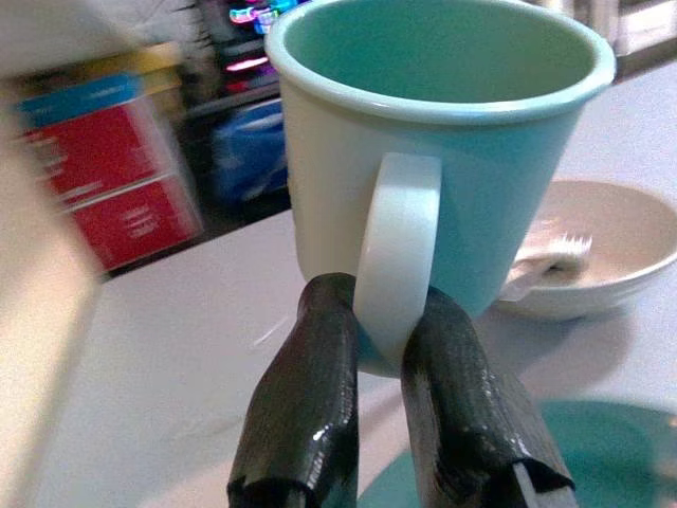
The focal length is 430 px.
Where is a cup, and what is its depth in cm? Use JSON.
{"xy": [431, 110], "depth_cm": 8.0}
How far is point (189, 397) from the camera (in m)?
0.34
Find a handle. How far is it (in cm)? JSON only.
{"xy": [400, 232], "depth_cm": 7.6}
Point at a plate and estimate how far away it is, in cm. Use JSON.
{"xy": [619, 447], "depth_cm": 19.2}
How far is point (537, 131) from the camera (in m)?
0.09
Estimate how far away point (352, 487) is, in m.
0.06
